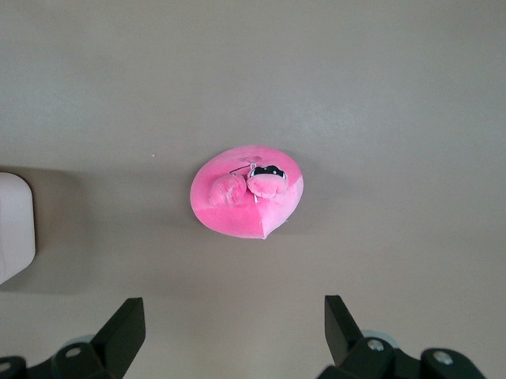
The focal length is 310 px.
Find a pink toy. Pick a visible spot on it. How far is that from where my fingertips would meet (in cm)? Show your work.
Where the fingertips would meet: pixel (234, 301), depth ≈ 16.4 cm
Pink toy: pixel (247, 201), depth ≈ 44.6 cm
Ahead = object depth - fingertip depth = 44.6 - 16.4 = 28.2 cm
Right of the fingertips ≈ -0.1 cm
Down from the fingertips ≈ -4.4 cm
Total distance = √(ahead² + right² + down²) = √(28.2² + (-0.1)² + (-4.4)²) = 28.5 cm
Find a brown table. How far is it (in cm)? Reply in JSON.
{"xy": [394, 95], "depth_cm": 53.6}
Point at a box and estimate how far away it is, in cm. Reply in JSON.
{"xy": [15, 226], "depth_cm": 51.7}
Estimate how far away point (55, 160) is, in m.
0.570
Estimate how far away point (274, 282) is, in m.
0.602
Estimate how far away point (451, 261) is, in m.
0.587
